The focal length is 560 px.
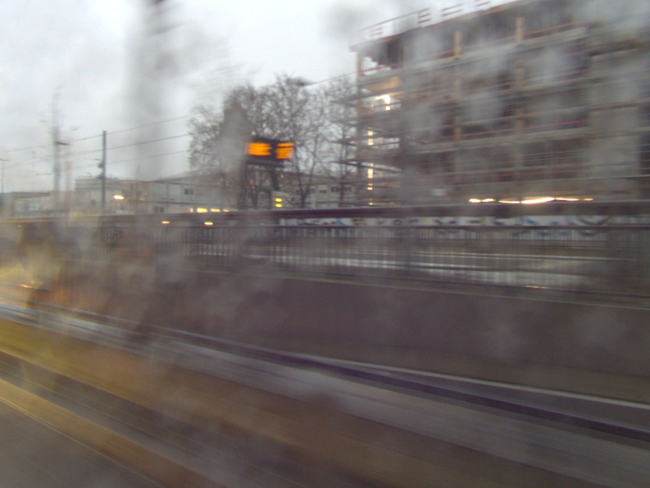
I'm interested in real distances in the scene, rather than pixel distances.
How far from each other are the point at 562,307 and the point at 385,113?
4578 cm

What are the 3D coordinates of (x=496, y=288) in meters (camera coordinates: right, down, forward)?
(2.76, 0.68, 9.24)

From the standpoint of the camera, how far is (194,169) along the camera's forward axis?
65.6 metres

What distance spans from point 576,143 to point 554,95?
3976mm

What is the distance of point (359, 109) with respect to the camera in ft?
183

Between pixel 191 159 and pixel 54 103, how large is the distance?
45664mm

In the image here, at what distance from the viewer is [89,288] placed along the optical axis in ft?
52.3

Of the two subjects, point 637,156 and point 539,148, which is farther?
point 539,148

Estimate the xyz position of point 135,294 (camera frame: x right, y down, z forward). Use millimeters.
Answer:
(-4905, 1273, 14357)

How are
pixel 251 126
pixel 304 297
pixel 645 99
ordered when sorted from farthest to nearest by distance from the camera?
1. pixel 251 126
2. pixel 645 99
3. pixel 304 297

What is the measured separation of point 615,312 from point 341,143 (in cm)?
4898

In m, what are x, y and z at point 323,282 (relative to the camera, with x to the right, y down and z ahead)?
(-0.02, 0.68, 10.36)

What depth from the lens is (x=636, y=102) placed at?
39107 mm

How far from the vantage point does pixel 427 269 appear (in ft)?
36.7

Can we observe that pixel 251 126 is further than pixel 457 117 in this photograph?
Yes

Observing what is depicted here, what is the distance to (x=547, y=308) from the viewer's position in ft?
26.0

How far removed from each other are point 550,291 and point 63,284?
14.0 meters

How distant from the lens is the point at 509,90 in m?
46.1

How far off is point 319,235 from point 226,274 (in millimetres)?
2553

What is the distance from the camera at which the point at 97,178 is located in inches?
1898

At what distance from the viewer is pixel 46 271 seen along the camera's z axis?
17.7 metres

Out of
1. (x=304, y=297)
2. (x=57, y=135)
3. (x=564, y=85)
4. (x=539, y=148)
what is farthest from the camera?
(x=539, y=148)

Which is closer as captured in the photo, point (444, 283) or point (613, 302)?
point (613, 302)
